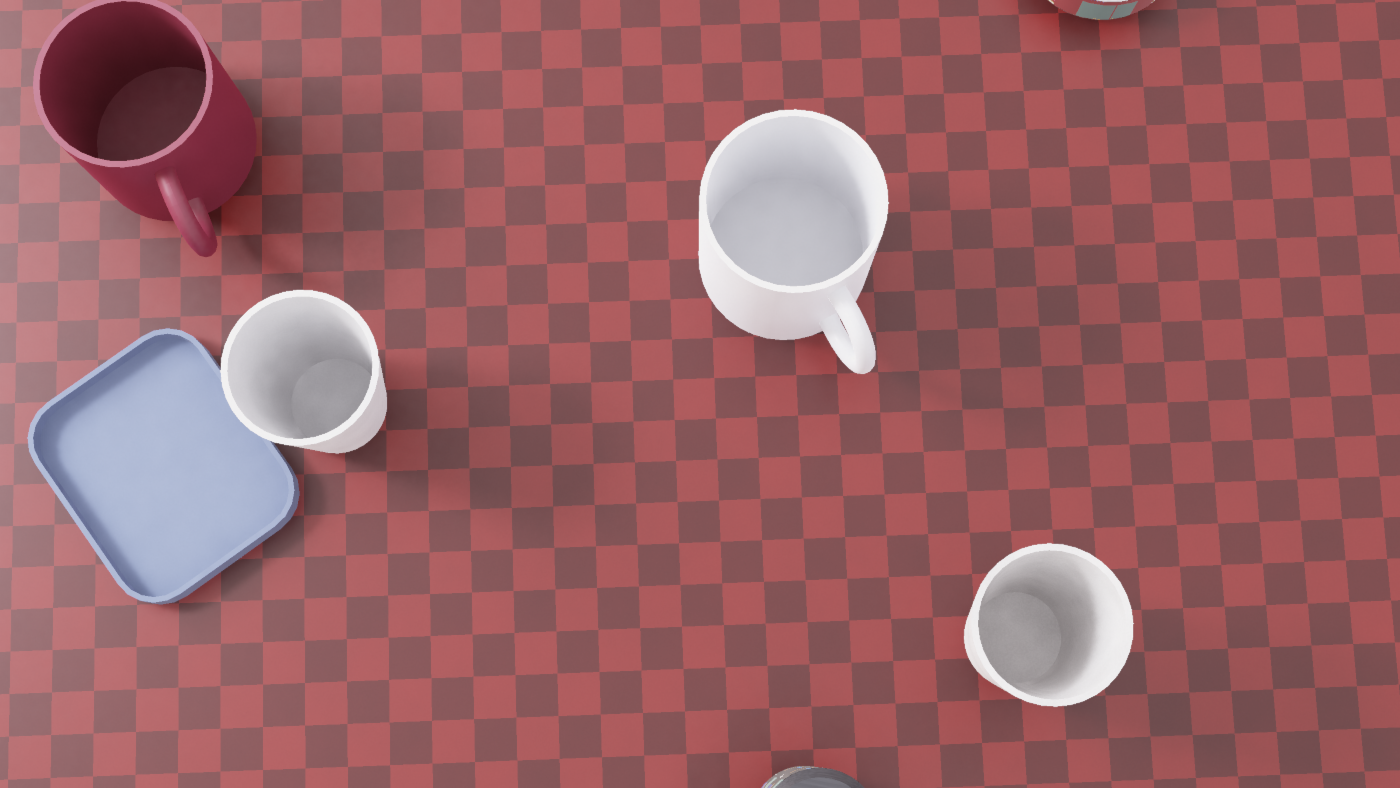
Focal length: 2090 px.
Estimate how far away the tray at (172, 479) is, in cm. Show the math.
Actual span ≈ 12.4 cm
Endpoints: (95, 369), (230, 563)
Span in the image = √((230 − 95)² + (563 − 369)²) = 236 px
Distance = focal length × actual span / span in the image = 2090 × 12.4 / 236 = 109.8 cm
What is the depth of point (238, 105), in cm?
104.8
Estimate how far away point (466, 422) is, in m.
1.06
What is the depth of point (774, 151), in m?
1.03
